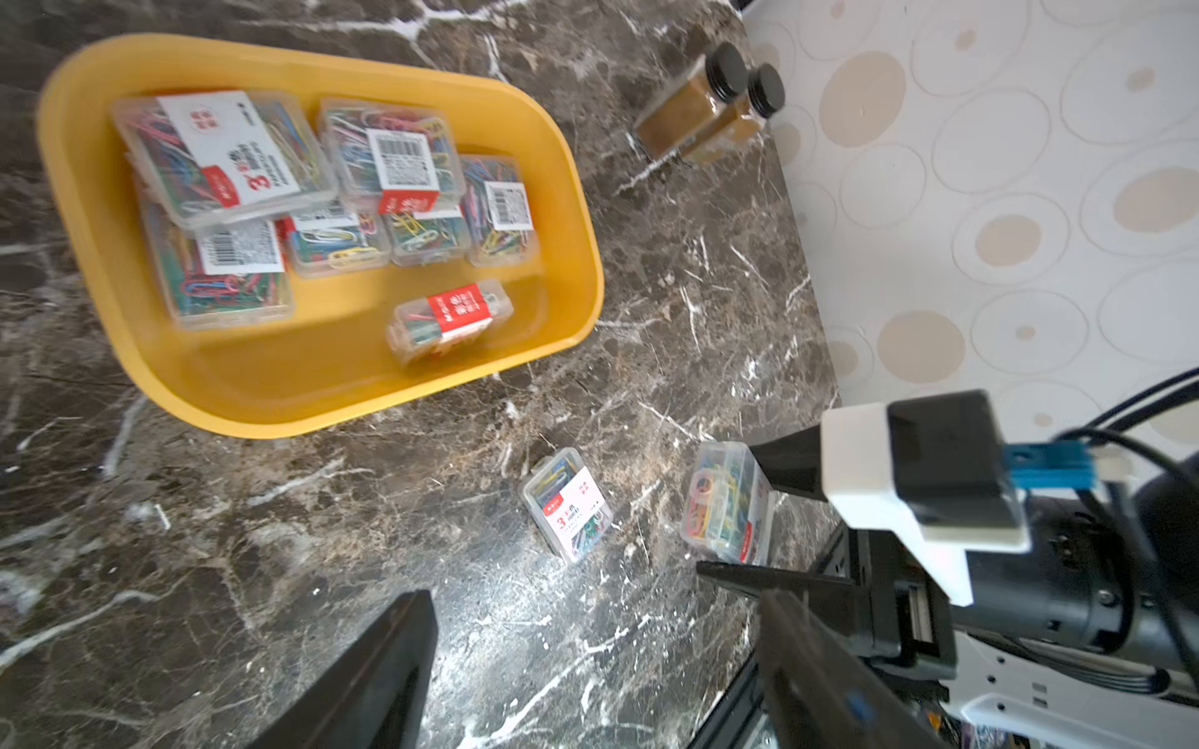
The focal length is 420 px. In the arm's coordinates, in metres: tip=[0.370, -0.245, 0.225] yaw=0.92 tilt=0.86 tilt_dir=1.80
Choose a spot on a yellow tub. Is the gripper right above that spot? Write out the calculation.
Yellow tub: at (285, 378)
Spot straight below the gripper: (393, 507)
Offset right in the image ≈ -0.062 m
Offset up in the image ≈ 0.071 m
Image right, in the arm's axes = (cos(yaw), sin(yaw)) = (cos(0.92), sin(0.92)) = (0.606, 0.796)
Image up, in the arm's axes = (-sin(yaw), cos(yaw)) = (-0.796, 0.606)
Move = offset right · image right + offset up · image up = -0.062 · (0.606, 0.796) + 0.071 · (-0.796, 0.606) = (-0.094, -0.006) m
Goal = tip + move = (0.370, -0.245) + (-0.094, -0.006) = (0.276, -0.251) m
Length of the move = √((-0.094)² + (-0.006)²) = 0.094 m
Lined up (within 0.02 m)? 0.094 ≥ 0.02, so no
